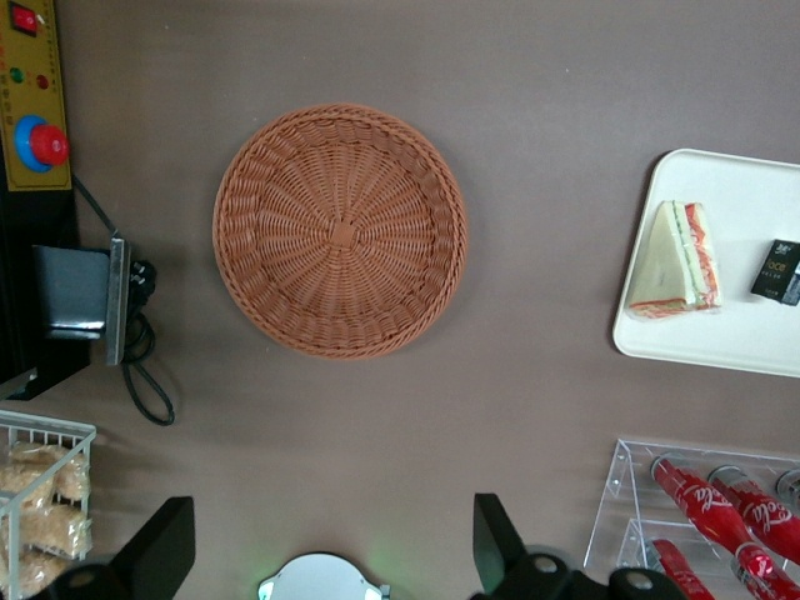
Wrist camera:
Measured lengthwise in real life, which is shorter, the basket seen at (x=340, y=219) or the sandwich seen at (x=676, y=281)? sandwich
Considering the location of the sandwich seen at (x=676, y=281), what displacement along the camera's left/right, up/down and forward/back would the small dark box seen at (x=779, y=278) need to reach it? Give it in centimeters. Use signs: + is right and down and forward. (-14.9, 0.7, -4.0)
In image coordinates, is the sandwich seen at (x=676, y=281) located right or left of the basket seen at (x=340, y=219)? right
